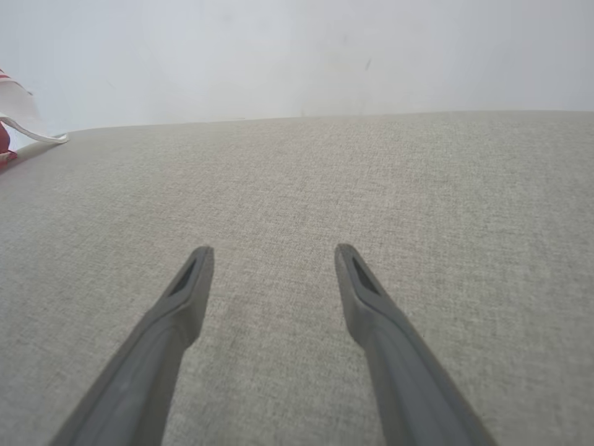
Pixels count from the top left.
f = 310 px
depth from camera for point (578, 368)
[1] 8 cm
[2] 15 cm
1
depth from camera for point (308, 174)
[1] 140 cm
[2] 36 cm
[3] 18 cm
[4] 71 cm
3
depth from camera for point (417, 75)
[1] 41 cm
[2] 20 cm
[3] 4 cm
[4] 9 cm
1
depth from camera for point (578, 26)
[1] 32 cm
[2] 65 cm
1
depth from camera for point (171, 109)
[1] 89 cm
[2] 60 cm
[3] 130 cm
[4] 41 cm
2
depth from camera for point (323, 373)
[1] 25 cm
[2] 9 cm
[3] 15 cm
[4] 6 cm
2
